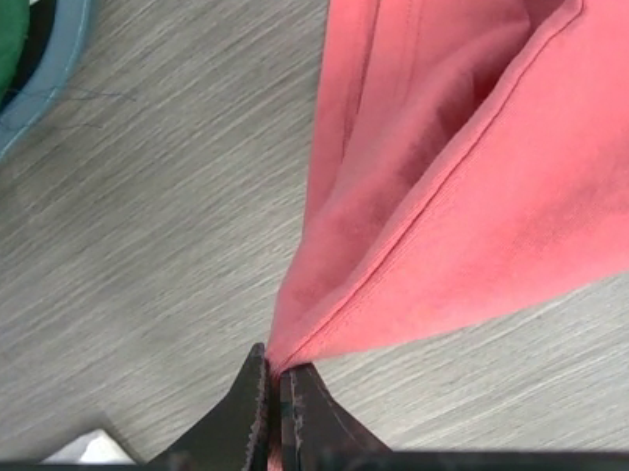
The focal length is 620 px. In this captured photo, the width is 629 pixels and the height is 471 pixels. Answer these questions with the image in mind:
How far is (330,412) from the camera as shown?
9.8 centimetres

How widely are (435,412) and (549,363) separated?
65mm

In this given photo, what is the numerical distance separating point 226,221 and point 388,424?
143mm

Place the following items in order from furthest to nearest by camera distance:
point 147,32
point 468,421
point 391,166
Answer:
point 468,421
point 147,32
point 391,166

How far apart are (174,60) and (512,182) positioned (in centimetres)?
17.1

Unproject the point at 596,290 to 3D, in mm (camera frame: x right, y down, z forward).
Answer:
(139, 27, 304)

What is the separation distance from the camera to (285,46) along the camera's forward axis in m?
0.29

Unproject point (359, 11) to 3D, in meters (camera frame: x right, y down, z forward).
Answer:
(0.019, -0.095, 0.271)

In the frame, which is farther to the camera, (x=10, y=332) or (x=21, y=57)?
(x=10, y=332)

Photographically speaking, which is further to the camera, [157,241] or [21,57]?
[157,241]

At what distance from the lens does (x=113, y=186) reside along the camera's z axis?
0.32m

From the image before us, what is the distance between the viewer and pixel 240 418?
0.309 feet

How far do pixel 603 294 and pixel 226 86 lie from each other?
21.1 centimetres

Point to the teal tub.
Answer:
[61,35]

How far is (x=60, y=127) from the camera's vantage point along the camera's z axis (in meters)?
0.32

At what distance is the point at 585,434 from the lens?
323mm

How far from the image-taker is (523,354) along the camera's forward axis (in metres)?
0.32

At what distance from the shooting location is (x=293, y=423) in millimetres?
93
